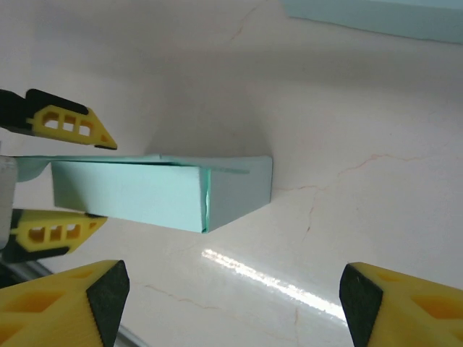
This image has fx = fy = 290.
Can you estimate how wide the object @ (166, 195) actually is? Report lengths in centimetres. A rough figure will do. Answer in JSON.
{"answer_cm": 4}
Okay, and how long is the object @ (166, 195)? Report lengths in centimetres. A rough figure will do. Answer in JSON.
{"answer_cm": 18}
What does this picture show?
It shows yellow and black gripper fingers around a pale green, box-like object on a light, veined surface.
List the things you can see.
Pale green box-like object, another pale green item, yellow and black gripper fingers, light veined surface
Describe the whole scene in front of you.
A pale green, box-like object with folded flaps sits on a light, marble-like surface with faint veins. Yellow and black gripper fingers reach in from the left and the bottom corners, and part of another pale green object shows at the top right. A bright streak of light reflects off the surface.
